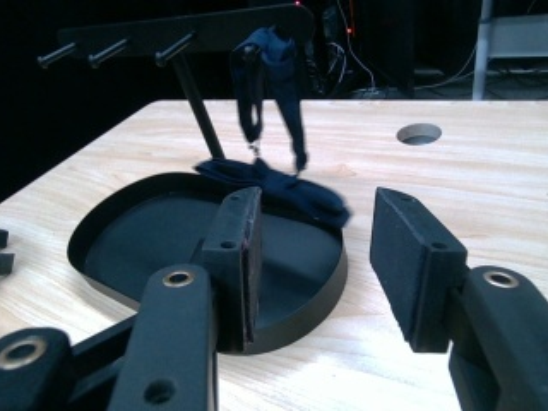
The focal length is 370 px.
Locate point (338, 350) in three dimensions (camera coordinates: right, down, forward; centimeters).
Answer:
(4.3, 9.7, 24.8)

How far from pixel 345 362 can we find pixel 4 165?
109.1 cm

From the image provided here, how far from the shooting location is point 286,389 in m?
0.24

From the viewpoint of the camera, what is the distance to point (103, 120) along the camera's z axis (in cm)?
125.7

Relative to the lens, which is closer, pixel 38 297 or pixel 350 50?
pixel 38 297

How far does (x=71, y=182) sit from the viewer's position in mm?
562

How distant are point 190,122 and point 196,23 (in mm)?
373

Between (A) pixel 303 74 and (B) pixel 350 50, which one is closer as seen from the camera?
(A) pixel 303 74

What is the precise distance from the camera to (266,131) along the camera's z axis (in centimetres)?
52.4

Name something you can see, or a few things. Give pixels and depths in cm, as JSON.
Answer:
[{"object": "strap", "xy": [271, 77], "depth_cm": 22.8}, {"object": "tray", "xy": [139, 240], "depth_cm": 39.9}]

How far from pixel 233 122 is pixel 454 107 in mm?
312

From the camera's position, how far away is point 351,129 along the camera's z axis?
0.47m

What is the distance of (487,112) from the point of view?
419 mm

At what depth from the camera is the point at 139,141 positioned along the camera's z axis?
618mm

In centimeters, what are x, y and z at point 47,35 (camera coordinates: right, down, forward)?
(-62.6, -47.2, 104.4)

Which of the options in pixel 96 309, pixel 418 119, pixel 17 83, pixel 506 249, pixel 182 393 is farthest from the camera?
pixel 17 83

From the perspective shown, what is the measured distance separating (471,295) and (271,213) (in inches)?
12.13

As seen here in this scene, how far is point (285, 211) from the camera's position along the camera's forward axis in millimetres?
366
